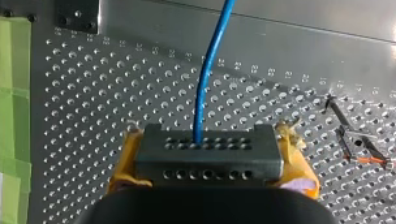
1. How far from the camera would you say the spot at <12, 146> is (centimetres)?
Close to 54.4 cm.
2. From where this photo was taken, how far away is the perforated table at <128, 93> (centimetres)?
Looks like 49.6 cm.
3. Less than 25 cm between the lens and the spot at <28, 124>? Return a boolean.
false
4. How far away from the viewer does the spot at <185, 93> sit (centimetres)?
Depth: 49.1 cm.
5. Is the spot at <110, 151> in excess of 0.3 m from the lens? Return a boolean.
true
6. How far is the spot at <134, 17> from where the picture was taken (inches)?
It's 18.3 in away.
